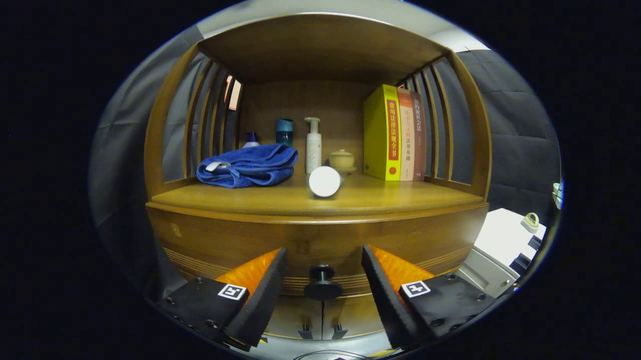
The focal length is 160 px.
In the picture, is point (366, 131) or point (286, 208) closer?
point (286, 208)

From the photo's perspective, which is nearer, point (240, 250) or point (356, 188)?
point (240, 250)

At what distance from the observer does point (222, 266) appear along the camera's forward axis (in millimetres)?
151

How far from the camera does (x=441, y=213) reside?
160 mm

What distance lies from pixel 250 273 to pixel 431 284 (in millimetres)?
121

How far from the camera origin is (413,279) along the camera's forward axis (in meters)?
0.080

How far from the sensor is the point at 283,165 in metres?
0.313

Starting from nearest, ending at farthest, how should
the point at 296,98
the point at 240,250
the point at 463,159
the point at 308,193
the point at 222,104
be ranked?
the point at 240,250
the point at 308,193
the point at 222,104
the point at 296,98
the point at 463,159

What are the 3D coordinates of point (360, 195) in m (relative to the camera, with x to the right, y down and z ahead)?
(0.047, 0.014, 0.216)

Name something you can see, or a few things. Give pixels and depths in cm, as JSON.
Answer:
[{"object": "countertop", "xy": [390, 197], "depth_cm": 20.6}, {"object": "folded blue towel", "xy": [248, 167], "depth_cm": 25.1}, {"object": "white cylinder", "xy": [324, 181], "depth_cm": 20.1}, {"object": "small lidded cup", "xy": [342, 159], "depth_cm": 43.9}, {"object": "teal bottle", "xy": [284, 131], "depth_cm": 43.8}, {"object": "white pump bottle", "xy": [313, 145], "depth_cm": 46.5}]

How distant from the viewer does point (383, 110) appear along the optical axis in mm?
339

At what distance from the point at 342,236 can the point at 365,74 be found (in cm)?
54.8

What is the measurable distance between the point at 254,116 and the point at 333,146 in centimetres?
29.6

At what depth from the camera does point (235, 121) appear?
0.440 meters

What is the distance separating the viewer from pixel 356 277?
0.159 meters

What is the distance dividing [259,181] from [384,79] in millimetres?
544

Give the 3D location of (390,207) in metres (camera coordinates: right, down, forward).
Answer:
(0.069, 0.025, 0.165)

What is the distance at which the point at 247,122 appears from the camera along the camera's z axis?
47.2 centimetres
